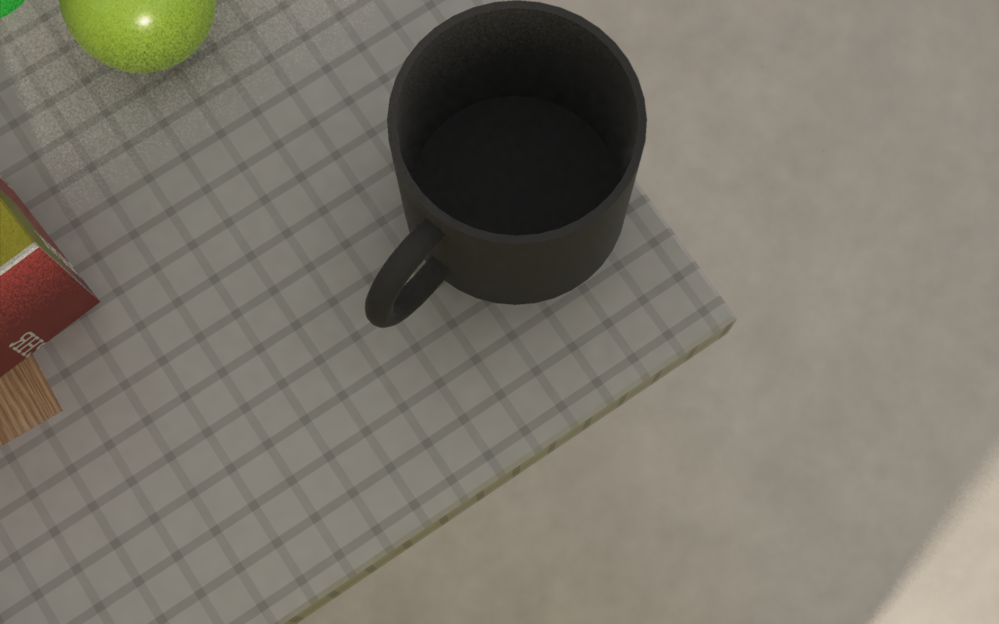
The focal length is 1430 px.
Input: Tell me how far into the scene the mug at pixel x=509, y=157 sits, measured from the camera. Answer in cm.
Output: 57 cm
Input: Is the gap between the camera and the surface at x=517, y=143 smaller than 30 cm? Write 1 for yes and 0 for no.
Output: 0
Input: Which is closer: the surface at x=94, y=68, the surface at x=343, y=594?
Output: the surface at x=94, y=68
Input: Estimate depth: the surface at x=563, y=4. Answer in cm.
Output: 137 cm
